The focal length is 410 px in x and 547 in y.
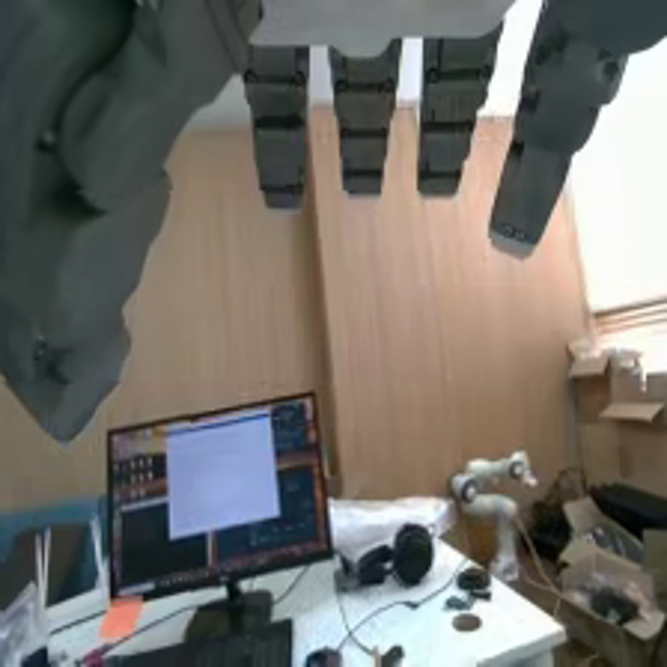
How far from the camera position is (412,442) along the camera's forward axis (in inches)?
107.00

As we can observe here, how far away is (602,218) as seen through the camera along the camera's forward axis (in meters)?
3.171

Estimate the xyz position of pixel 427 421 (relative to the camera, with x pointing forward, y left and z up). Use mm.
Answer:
(2770, -607, -456)

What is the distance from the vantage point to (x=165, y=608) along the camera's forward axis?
1104 mm

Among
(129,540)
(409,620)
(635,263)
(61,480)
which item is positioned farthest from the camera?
(635,263)

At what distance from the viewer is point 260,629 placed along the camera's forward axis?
2.981 feet

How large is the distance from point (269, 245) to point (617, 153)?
2.656 meters

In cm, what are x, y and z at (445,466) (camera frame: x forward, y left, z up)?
(276.4, -72.8, -68.5)

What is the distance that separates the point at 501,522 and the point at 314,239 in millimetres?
1885

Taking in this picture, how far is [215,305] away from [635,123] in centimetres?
313.4

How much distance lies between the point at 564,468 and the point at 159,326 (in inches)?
117.44

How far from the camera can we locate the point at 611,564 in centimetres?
194.2

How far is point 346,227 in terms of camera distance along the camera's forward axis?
9.291ft

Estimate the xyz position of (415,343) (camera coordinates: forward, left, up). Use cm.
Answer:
(282.6, -53.6, -6.2)

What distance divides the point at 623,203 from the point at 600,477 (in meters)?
1.534

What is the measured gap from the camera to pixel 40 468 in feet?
7.780

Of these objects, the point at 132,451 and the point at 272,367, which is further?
the point at 272,367

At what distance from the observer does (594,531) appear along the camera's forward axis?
91.48 inches

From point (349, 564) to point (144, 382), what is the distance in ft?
6.353

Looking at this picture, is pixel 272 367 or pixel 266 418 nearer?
pixel 266 418

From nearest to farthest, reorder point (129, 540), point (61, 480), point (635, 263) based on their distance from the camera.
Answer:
point (129, 540)
point (61, 480)
point (635, 263)

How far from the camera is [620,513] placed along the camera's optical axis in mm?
2220
